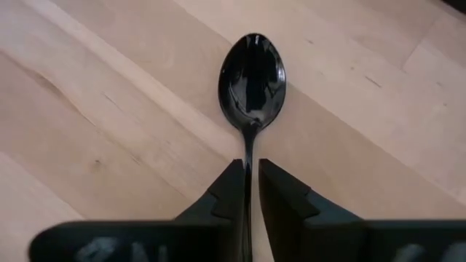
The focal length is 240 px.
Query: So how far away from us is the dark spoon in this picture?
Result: 132 mm
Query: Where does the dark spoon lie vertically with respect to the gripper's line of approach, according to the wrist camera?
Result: 36 mm up
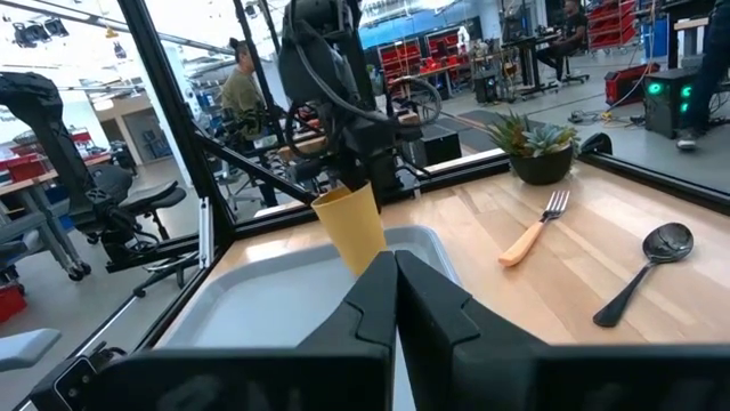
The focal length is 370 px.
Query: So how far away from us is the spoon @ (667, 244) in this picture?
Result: 388 mm
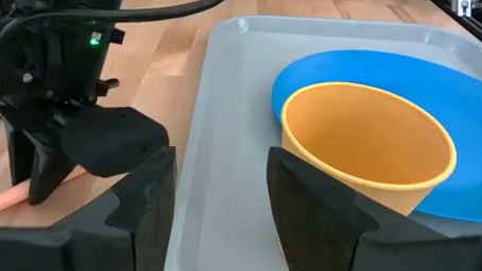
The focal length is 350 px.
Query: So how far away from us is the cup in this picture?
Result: 206 mm
